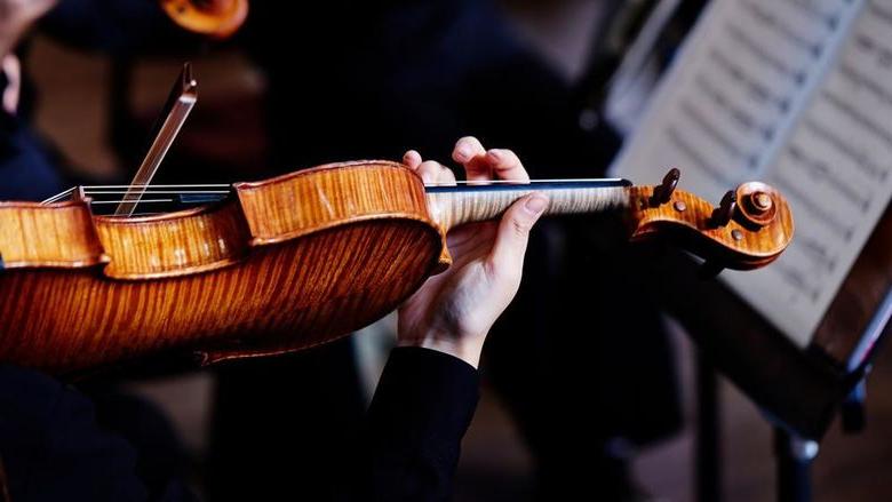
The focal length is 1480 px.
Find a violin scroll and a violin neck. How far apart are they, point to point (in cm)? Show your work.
Violin scroll: at (717, 226), depth ≈ 94.4 cm
Violin neck: at (507, 193), depth ≈ 95.1 cm
Gap in the image plane ≈ 13.5 cm
Depth gap = 95.1 − 94.4 = 0.7 cm
Total distance = √(gap in the image plane² + depth gap²) = √(13.5² + 0.7²) = 13.5 cm
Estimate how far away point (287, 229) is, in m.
0.879
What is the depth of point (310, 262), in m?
0.906
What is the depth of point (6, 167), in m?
1.236
